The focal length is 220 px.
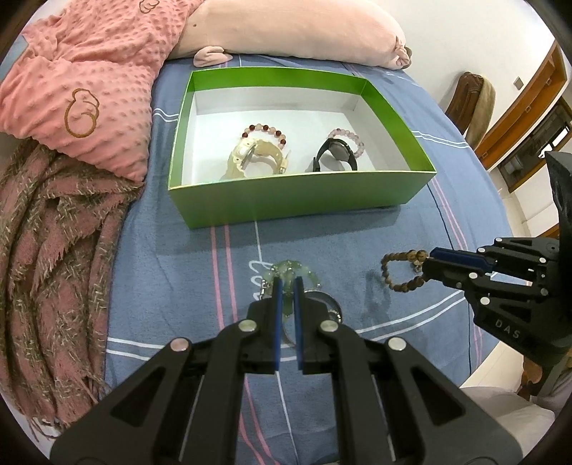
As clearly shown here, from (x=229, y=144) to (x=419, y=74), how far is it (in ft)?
3.419

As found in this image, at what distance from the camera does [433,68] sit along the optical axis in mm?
657

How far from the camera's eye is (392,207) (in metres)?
0.269

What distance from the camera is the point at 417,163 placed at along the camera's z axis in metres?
0.230

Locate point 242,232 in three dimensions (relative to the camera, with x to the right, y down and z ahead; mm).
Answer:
(-43, 4, 218)

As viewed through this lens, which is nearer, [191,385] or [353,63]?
[191,385]

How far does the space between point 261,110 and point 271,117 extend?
0.069 ft

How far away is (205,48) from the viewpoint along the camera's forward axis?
1.011 feet

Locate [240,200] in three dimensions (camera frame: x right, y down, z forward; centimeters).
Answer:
(-3.8, -2.3, 18.1)

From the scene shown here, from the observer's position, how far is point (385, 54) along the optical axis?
404mm

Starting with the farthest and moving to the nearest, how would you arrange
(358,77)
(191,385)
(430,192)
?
1. (430,192)
2. (358,77)
3. (191,385)

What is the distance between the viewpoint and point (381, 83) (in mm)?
447

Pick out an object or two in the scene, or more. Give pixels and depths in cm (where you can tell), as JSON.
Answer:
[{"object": "pale green bead bracelet", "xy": [291, 269]}, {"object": "blue bedsheet", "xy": [172, 272], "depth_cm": 18.7}, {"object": "pink blanket", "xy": [82, 82]}]

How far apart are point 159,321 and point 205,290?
0.185 feet

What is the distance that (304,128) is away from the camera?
29.5 cm

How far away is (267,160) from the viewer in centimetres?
25.8

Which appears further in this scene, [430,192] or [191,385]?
[430,192]

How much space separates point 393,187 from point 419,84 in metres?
1.015
